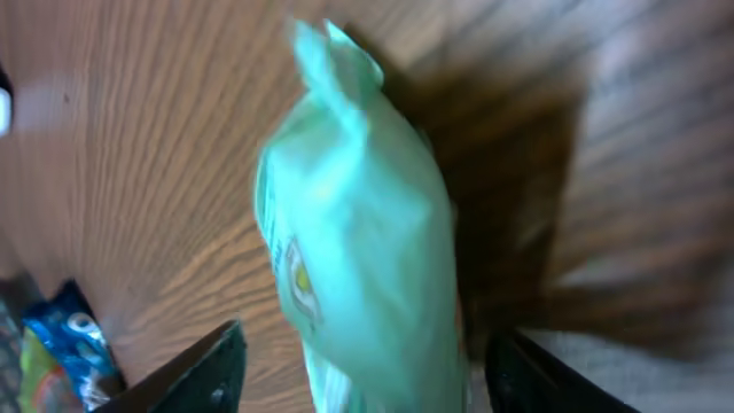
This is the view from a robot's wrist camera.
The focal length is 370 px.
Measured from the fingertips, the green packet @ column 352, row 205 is 43 mm away.
